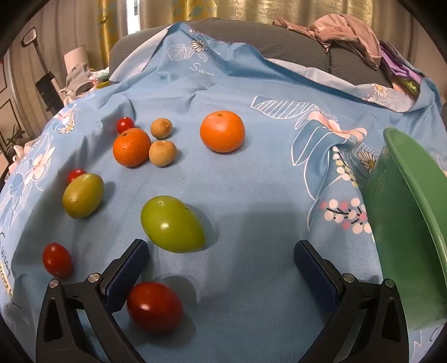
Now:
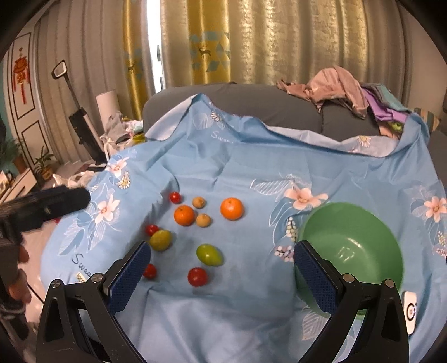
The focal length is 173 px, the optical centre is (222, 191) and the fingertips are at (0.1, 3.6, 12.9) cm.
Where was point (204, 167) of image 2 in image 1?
[176, 87]
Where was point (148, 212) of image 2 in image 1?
[75, 150]
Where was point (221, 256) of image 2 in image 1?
[199, 227]
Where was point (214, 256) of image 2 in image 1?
[180, 227]
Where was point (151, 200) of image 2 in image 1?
[86, 133]
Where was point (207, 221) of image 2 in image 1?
[166, 150]
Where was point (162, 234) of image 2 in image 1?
[83, 183]
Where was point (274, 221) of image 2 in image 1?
[302, 158]
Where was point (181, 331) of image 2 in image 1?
out of view
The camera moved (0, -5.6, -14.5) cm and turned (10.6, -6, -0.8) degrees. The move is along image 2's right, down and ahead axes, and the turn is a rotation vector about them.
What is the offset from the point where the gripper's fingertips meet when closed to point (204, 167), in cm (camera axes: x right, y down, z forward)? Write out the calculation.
Match in image 1: (176, 87)
Lens distortion: too large to triangulate
Depth by eye ≈ 37.9 cm
Right of the camera ≈ -4.2 cm
Down from the camera ≈ -5.5 cm
Offset = (right, down, depth) - fingertips = (-4.2, -5.5, 37.9) - (0.1, 3.6, 12.9) = (-4.3, -9.1, 25.0) cm
Would the fingertips close on that exact spot? no
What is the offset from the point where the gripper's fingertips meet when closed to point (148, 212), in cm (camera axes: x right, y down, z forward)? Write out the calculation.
Match in image 1: (75, 150)
Lens distortion: too large to triangulate
Depth by eye ≈ 30.1 cm
Right of the camera ≈ -13.9 cm
Down from the camera ≈ 3.8 cm
Offset = (right, down, depth) - fingertips = (-13.9, 3.8, 30.1) - (0.1, 3.6, 12.9) = (-14.0, 0.2, 17.2) cm
Would the fingertips close on that exact spot? no
